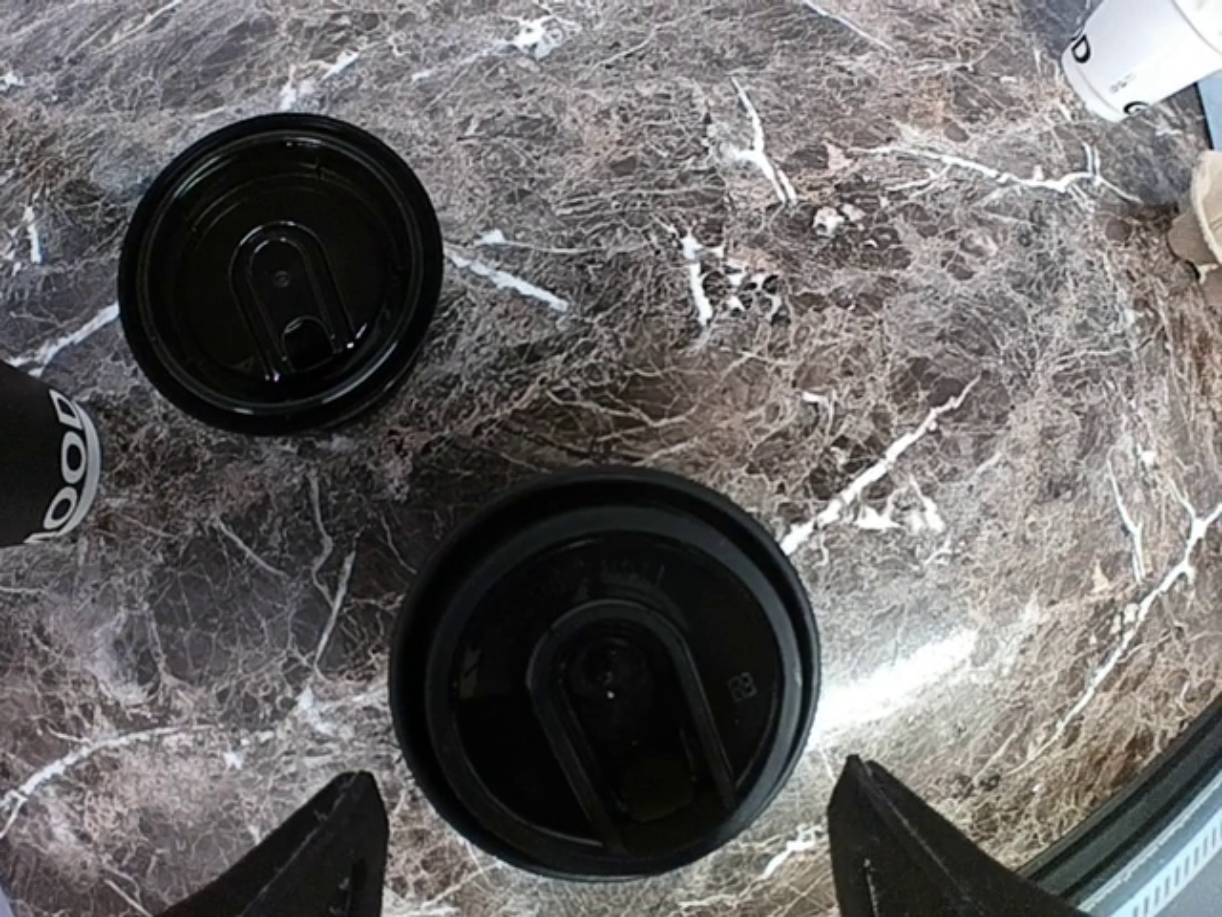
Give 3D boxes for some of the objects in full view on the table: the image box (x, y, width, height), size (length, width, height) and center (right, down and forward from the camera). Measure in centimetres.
- black plastic lid: [118, 115, 325, 319], [8.5, 8.4, 9.8], [-9.0, -4.6, 18.6] cm

